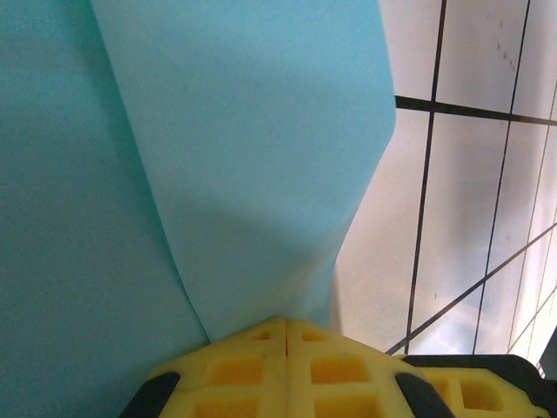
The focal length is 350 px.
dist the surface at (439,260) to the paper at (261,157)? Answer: 12.3 cm.
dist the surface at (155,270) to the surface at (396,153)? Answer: 9.0 cm.
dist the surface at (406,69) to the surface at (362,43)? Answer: 2.7 cm.
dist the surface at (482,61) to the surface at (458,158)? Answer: 4.6 cm.
